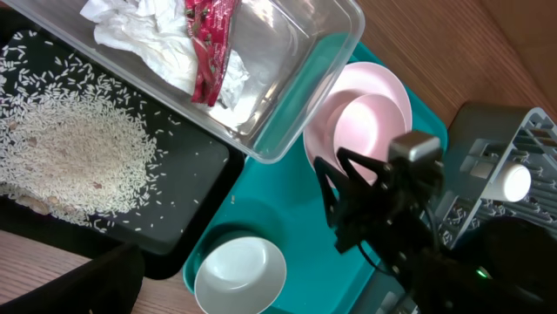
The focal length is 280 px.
[request] How far is the red wrapper from where the picture was taken, in inches? Reply in plain English.
[reply] Looks like 11.2 inches.
[request] Tell me the horizontal and vertical moves to align the end effector with the red wrapper. (in inches) Reply in plain English.
[reply] It needs 2.8 inches left and 3.1 inches up.
